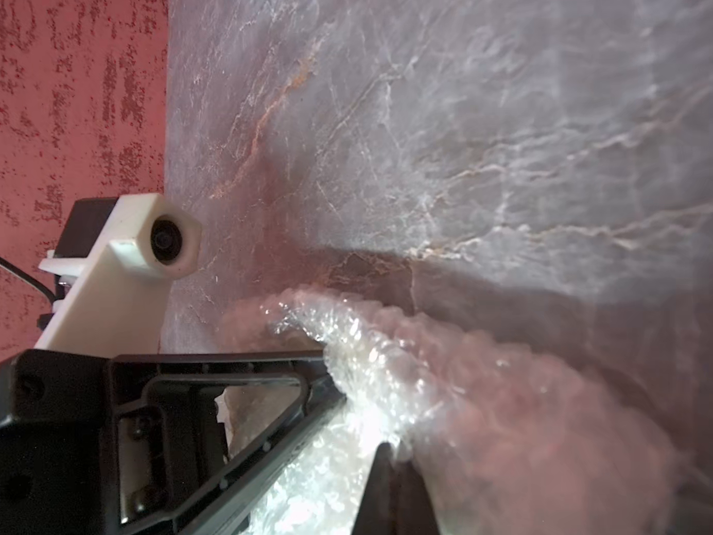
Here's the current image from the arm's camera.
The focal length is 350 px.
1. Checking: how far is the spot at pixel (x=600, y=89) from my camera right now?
71 millimetres
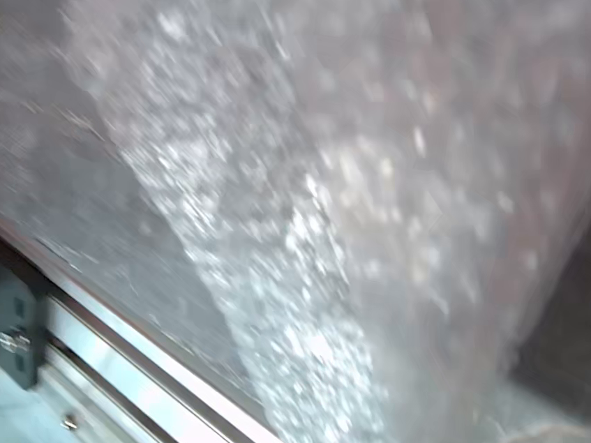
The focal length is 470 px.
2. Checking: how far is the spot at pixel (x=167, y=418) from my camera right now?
204 millimetres
